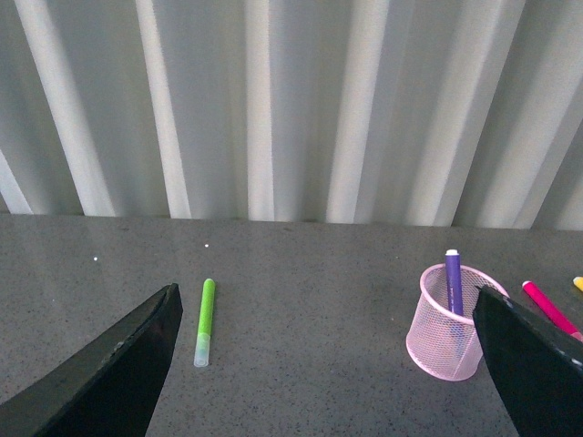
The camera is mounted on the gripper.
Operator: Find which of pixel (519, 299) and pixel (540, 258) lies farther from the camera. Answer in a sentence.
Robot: Pixel (540, 258) sits farther back.
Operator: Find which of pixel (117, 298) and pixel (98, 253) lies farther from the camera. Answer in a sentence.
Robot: Pixel (98, 253) sits farther back.
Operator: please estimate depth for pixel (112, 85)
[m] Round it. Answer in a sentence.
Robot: That's 0.57 m.
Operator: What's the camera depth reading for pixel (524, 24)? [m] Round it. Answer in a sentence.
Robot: The depth is 0.54 m.
